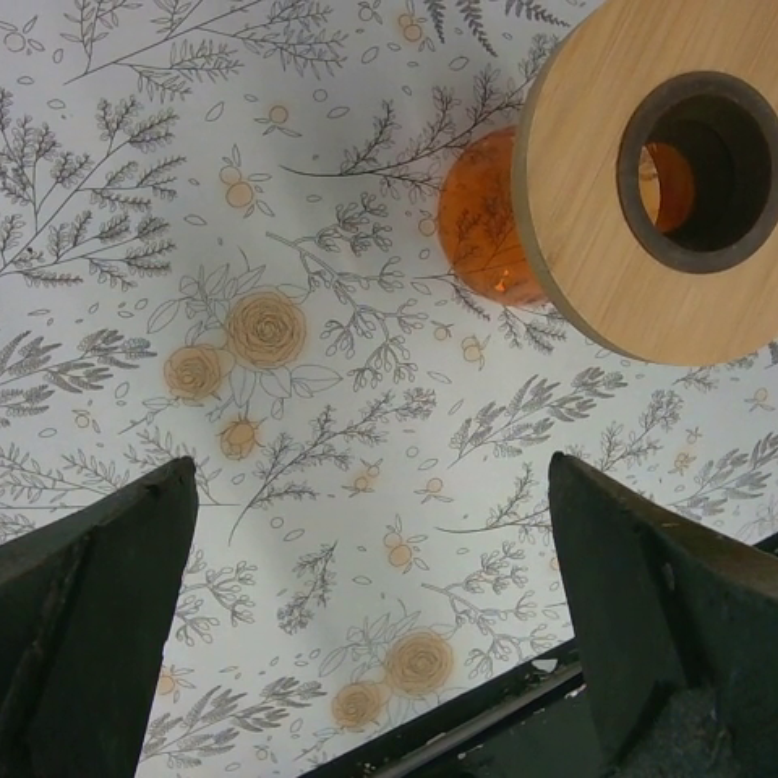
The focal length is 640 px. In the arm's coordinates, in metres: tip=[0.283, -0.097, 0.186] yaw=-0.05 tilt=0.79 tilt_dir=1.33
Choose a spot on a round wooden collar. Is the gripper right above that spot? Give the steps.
Round wooden collar: at (731, 81)
Where the gripper would land: (309, 398)
Offset right in the picture ≈ 0.120 m
Offset up in the picture ≈ 0.109 m
Picture right, in the arm's axes = (cos(yaw), sin(yaw)) = (cos(-0.05), sin(-0.05)) = (0.999, -0.050)
Picture up, in the arm's axes = (-sin(yaw), cos(yaw)) = (0.050, 0.999)
Move = offset right × picture right + offset up × picture up = 0.120 × (0.999, -0.050) + 0.109 × (0.050, 0.999) = (0.125, 0.103) m
New position = tip + move = (0.283, -0.097) + (0.125, 0.103) = (0.408, 0.006) m
Distance to move = √(0.125² + 0.103²) = 0.162 m
Lined up (within 0.02 m)? 0.162 ≥ 0.02, so no
